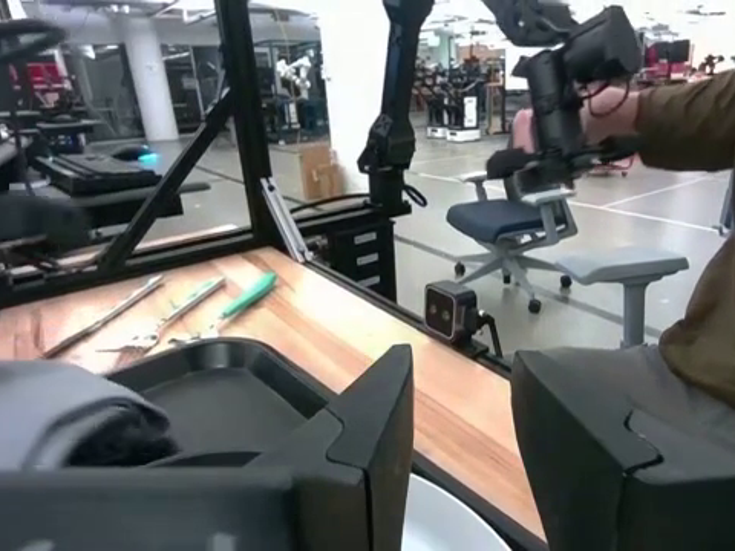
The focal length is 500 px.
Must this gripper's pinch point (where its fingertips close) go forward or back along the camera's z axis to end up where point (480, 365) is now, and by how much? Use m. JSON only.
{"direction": "forward", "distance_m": 0.343}

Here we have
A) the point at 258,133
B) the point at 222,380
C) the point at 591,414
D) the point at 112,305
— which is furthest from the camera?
the point at 258,133

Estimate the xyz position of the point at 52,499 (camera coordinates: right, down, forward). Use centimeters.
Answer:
(-2.3, 1.6, 3.8)

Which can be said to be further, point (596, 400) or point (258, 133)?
point (258, 133)

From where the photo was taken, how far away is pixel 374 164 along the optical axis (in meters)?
0.992

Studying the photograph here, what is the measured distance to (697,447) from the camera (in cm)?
5.9

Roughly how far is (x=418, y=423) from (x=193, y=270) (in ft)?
1.748

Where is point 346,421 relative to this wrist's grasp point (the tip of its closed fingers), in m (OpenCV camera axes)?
(-0.024, 0.001, -0.037)

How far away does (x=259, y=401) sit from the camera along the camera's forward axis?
0.432m

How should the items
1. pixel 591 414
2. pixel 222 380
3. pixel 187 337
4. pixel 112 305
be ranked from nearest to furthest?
pixel 591 414 < pixel 222 380 < pixel 187 337 < pixel 112 305

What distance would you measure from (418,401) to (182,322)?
338 millimetres

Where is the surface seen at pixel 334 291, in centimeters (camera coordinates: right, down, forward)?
(-4.1, 2.1, 65.9)

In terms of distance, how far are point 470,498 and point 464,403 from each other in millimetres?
122

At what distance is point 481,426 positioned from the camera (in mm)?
367

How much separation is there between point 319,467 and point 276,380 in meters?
0.400

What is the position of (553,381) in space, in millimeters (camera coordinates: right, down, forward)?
(32, 18, 83)

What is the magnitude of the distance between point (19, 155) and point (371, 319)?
1183mm

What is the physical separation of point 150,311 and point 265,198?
0.285m

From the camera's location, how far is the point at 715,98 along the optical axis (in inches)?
20.29

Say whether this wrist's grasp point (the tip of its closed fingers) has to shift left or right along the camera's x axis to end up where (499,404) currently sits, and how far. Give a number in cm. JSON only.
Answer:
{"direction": "right", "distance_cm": 8.5}

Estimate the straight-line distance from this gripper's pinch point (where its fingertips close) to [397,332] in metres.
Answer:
0.424

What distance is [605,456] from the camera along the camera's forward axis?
6.0 centimetres

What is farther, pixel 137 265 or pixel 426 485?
pixel 137 265

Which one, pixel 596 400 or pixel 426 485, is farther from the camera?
pixel 426 485

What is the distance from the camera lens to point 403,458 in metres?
0.084

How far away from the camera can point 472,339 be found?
0.477 meters

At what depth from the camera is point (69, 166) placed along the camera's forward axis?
128.0cm
